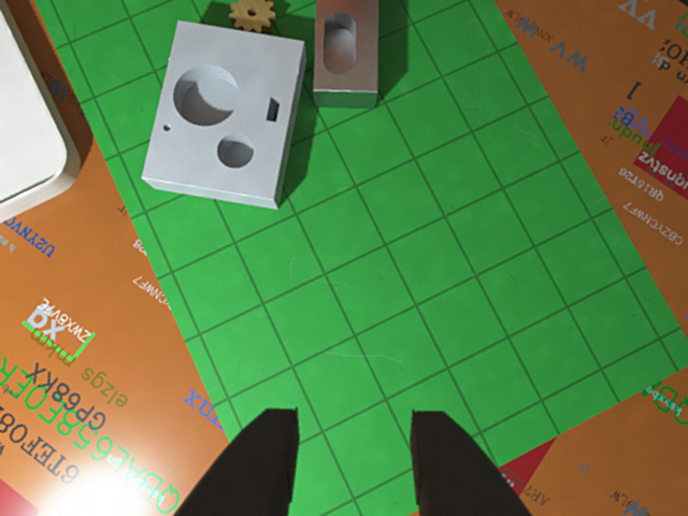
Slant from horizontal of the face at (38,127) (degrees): 0
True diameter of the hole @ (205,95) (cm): 4
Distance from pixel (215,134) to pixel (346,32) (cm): 12
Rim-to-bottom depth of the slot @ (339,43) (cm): 2
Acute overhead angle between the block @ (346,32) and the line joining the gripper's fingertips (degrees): 90
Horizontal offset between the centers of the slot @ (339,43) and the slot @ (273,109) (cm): 6
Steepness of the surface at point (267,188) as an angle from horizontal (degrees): 0
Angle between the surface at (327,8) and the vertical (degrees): 89
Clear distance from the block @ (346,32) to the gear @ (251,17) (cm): 3
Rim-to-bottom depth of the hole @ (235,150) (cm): 2
